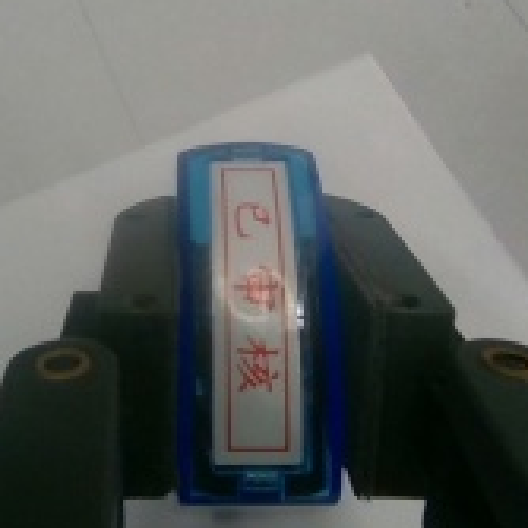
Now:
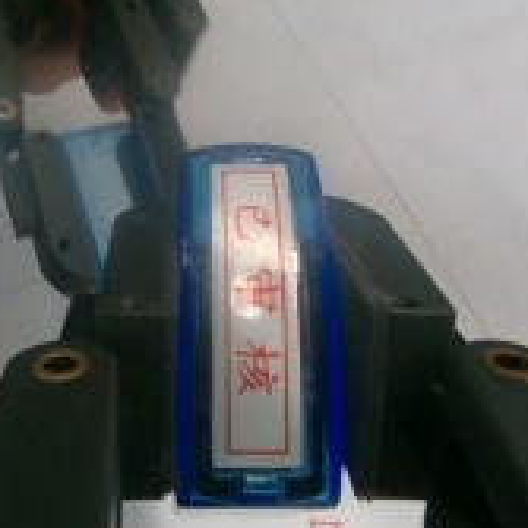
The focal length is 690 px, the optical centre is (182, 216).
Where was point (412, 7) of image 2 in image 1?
out of view
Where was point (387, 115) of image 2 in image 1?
out of view
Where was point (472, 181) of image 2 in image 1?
out of view
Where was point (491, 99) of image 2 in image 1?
out of view
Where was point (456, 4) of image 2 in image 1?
out of view
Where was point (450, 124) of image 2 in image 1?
out of view
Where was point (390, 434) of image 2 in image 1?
on the gripper
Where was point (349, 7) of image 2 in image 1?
out of view
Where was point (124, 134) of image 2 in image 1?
out of view
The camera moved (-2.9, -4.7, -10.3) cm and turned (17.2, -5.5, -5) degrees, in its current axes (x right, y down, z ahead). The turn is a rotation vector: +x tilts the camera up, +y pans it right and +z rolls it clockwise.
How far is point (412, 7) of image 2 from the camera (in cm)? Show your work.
In image 1: out of view, so can't triangulate
Estimated depth ≈ 41.1 cm
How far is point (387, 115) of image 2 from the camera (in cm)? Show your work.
In image 1: out of view, so can't triangulate
Estimated depth ≈ 35.6 cm
